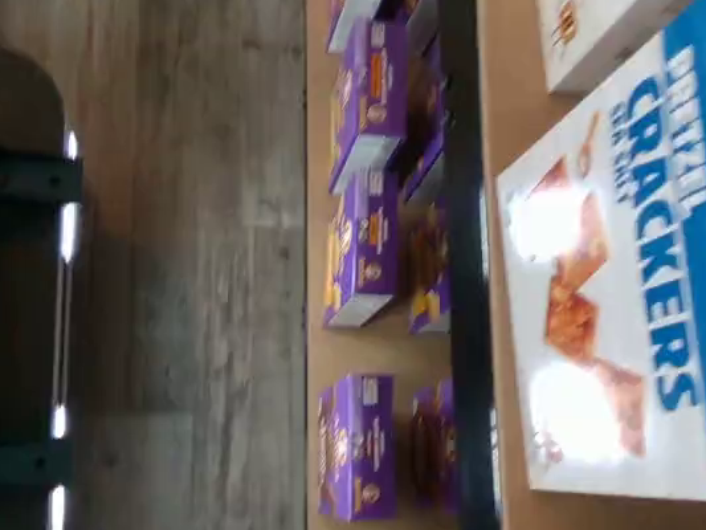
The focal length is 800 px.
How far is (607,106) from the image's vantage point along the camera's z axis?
275mm

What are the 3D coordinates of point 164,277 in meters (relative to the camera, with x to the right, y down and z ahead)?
(-0.247, 0.017, 1.066)

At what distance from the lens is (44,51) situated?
1.118m

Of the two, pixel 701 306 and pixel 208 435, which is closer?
pixel 701 306

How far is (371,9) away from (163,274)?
1.425 feet

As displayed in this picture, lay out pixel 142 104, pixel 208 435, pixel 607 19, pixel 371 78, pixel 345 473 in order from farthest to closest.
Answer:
pixel 142 104 > pixel 208 435 > pixel 371 78 > pixel 345 473 > pixel 607 19

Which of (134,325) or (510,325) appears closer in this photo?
(510,325)

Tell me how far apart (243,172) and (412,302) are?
30.8 cm

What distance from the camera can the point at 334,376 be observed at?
997 mm

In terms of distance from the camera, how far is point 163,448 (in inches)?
39.78

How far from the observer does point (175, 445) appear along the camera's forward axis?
3.327 feet

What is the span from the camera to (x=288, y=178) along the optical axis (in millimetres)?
1132

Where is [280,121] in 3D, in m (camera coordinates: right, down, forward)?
(-0.104, -0.206, 1.153)

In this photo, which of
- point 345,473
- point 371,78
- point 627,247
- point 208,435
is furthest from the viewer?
point 208,435

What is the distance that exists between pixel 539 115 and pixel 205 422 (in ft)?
2.458

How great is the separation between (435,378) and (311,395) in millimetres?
160

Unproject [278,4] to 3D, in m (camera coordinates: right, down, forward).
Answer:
(-0.109, -0.386, 1.202)

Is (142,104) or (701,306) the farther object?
(142,104)

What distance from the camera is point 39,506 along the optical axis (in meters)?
0.667

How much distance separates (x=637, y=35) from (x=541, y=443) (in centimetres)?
17.7

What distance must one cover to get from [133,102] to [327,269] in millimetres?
375

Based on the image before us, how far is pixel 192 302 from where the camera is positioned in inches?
41.90

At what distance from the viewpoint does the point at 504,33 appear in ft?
1.298
